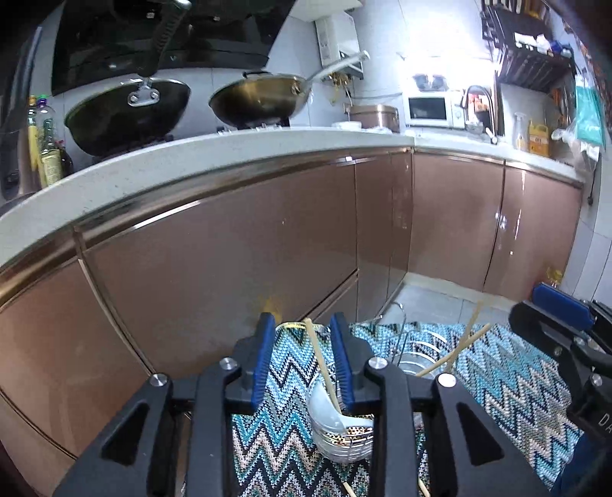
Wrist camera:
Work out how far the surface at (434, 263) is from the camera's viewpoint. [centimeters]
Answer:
roughly 108.3 cm
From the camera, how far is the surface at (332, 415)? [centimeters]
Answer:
roughly 14.6 cm
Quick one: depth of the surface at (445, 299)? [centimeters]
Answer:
roughly 108.2 cm
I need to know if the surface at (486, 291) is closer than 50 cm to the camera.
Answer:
no
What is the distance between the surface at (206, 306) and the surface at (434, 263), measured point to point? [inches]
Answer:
roughly 44.3 in
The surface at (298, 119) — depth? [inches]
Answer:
roughly 43.3 in
